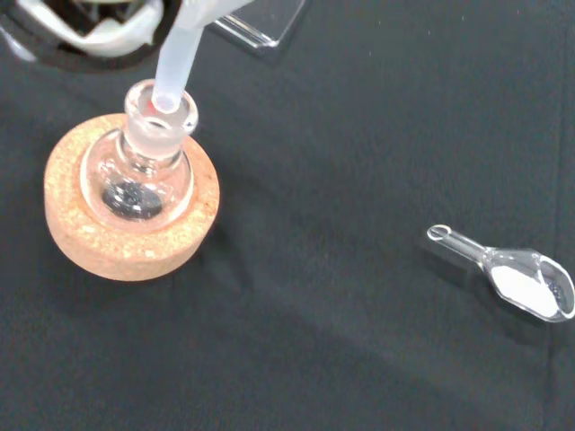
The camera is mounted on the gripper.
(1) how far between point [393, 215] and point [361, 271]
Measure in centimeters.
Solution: Just about 4.9 cm.
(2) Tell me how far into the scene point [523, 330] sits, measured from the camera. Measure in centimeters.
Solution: It's about 34.6 cm away.
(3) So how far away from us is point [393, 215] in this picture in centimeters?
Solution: The depth is 34.8 cm.
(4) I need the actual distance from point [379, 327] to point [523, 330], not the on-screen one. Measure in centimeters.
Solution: About 10.3 cm.
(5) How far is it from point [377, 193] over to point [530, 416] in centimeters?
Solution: Around 15.8 cm.
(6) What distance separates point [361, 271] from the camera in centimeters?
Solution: Around 32.0 cm.
